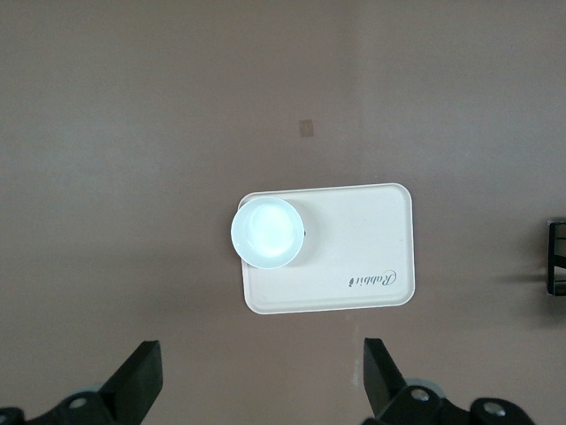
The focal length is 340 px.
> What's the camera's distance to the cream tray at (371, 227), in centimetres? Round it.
About 61 cm.
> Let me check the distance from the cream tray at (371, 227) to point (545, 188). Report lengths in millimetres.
The distance is about 315 mm.
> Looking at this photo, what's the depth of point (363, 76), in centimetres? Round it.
Its depth is about 59 cm.
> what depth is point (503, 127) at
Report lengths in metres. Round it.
Point (503, 127) sits about 0.59 m away.
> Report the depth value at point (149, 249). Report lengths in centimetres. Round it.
62 cm from the camera.
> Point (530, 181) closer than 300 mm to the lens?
no
